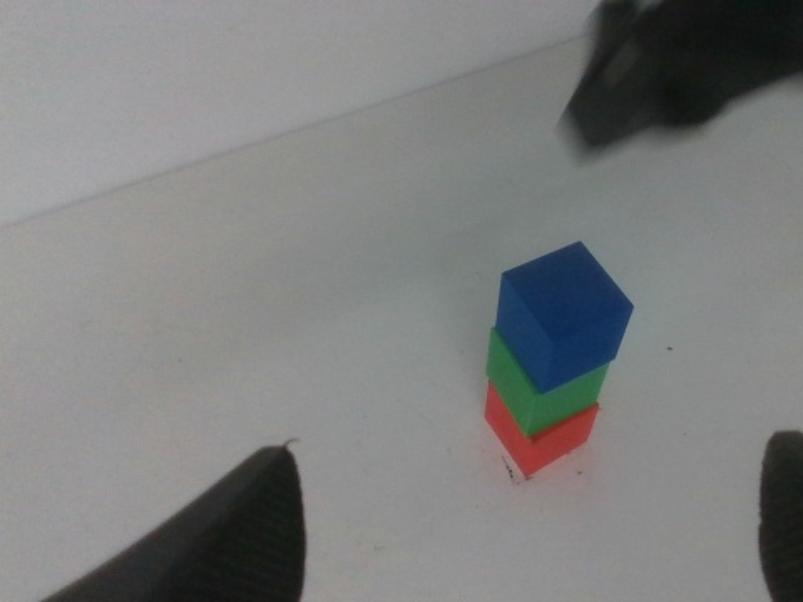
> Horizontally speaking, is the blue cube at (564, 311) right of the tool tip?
yes
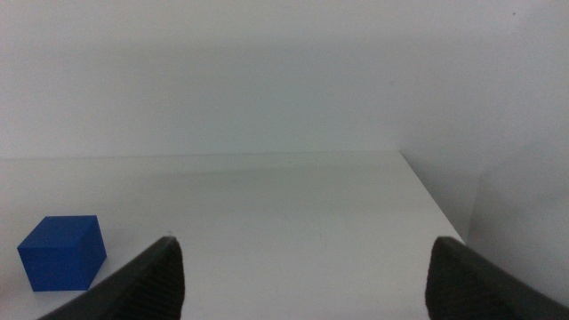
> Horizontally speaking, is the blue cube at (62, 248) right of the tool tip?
no
